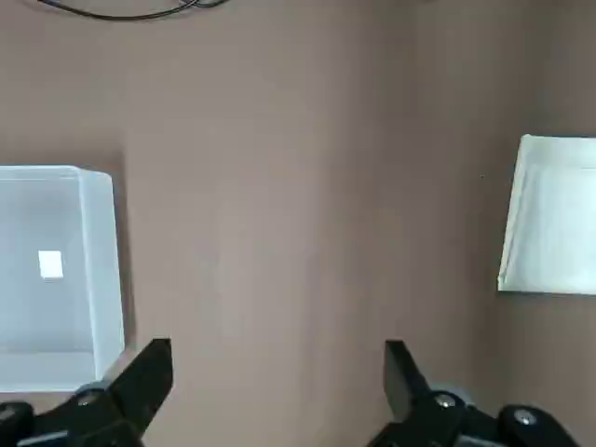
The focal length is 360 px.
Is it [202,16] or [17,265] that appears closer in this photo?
[202,16]

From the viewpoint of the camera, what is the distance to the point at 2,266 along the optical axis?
1.946ft

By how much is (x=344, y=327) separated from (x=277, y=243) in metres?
0.184

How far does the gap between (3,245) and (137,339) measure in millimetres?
266

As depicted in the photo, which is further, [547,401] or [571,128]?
[547,401]

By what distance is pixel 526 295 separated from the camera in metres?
0.610

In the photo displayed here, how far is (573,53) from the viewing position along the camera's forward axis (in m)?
0.562

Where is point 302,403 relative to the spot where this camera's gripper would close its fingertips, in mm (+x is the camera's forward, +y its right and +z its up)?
(479, 13, -259)

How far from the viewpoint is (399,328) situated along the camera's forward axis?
2.026 ft

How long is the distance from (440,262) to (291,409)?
0.366 meters

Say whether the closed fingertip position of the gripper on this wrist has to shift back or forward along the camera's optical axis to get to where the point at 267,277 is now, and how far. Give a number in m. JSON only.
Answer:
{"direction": "forward", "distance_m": 0.450}

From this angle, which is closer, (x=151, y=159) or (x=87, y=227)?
(x=87, y=227)

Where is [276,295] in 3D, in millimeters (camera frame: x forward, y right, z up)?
(610, -40, -113)

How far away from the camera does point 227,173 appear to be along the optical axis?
584mm

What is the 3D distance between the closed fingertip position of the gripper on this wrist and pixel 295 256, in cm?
44.6

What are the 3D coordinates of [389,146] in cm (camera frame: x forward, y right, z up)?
(57.9, 14.5, 13.2)

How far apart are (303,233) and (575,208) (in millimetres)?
446

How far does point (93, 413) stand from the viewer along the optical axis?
9.0 cm

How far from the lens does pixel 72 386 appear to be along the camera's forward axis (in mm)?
519

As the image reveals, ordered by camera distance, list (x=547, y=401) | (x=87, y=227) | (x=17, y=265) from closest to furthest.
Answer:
1. (x=87, y=227)
2. (x=17, y=265)
3. (x=547, y=401)

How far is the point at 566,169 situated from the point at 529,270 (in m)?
0.173

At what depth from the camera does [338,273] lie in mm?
605

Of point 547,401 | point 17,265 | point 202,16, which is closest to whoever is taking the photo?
point 202,16

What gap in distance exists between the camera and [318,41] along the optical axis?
0.559 m

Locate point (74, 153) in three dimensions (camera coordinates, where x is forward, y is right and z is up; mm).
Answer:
(579, -365, 122)

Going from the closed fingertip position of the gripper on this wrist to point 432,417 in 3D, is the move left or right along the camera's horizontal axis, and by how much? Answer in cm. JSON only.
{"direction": "right", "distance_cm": 4.1}

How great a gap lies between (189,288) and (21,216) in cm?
29.4
